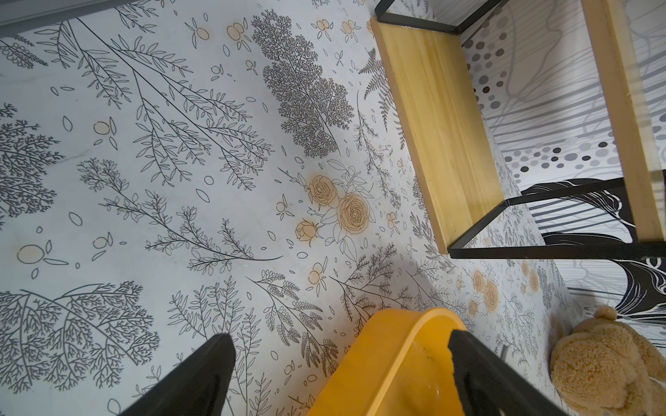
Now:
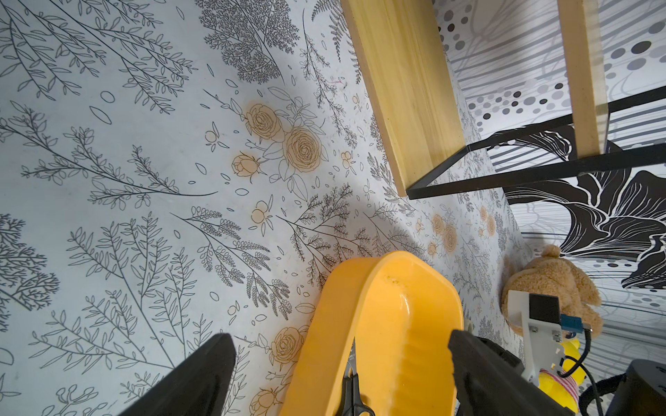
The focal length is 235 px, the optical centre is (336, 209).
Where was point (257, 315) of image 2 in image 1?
[309, 376]
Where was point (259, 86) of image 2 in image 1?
[320, 160]
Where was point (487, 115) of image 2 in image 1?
[525, 168]
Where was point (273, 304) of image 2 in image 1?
[323, 364]
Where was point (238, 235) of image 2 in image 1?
[297, 295]
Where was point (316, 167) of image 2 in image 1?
[365, 229]
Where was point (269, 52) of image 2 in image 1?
[329, 130]
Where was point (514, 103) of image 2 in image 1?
[554, 158]
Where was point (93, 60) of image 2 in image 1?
[202, 152]
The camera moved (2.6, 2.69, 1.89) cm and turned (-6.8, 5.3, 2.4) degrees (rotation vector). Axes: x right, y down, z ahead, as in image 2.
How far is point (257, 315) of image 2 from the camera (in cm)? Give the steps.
Match in image 1: (309, 376)
Lens distortion: small, but non-square pixels can throw off triangulation
Estimated depth ~ 18.3 cm
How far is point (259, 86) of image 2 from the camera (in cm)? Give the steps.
Match in image 1: (320, 160)
Lens distortion: small, but non-square pixels can throw off triangulation
Estimated depth ~ 19.5 cm
